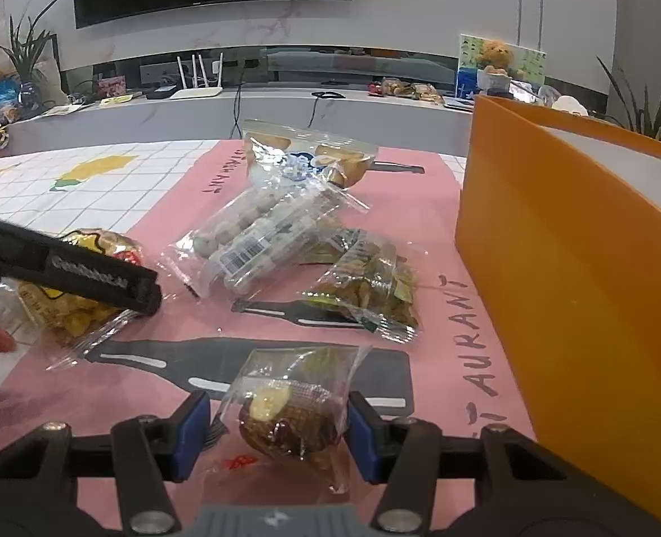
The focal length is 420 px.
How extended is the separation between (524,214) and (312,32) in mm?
1564

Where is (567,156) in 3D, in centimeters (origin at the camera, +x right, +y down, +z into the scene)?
(9.9, -4.7, 15.0)

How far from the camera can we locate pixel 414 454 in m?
0.08

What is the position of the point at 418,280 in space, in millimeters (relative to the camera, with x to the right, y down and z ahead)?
(55, 7, 259)

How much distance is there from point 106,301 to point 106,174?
34.0cm

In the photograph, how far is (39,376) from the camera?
173 millimetres

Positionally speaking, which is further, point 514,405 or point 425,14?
point 425,14

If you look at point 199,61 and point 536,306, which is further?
point 199,61

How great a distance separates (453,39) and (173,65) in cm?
113.4

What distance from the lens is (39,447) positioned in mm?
67

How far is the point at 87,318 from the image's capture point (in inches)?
7.86

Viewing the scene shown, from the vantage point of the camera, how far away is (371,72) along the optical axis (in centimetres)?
156.8

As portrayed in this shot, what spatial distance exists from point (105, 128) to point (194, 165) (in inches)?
52.40

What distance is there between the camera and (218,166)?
43.3cm

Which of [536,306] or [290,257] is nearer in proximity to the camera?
[536,306]

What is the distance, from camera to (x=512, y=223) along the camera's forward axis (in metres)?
0.21

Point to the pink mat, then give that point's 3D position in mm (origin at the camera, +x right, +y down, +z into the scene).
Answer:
(183,213), at (-120, -46, 332)

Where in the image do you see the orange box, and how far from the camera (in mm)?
(593, 286), 135 mm

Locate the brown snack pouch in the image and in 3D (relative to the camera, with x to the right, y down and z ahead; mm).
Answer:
(289, 411), at (-11, 42, 119)

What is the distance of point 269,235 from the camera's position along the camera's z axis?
227 millimetres
